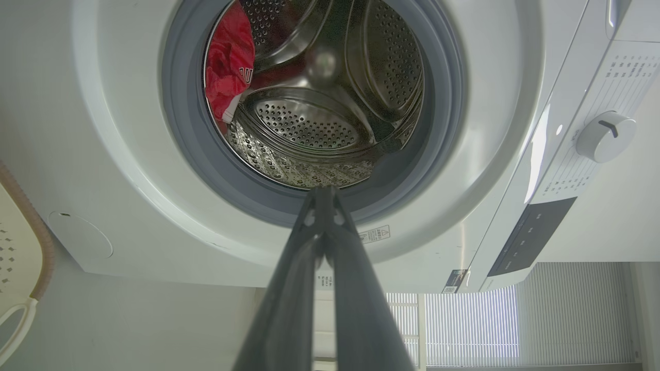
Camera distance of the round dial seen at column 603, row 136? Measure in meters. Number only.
0.264
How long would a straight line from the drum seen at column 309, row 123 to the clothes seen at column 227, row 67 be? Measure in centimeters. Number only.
34.3
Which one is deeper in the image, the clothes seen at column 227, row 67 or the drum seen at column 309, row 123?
drum
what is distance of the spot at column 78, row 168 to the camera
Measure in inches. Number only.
13.1
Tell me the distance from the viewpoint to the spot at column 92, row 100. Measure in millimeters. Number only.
282
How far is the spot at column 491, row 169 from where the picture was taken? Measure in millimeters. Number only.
312
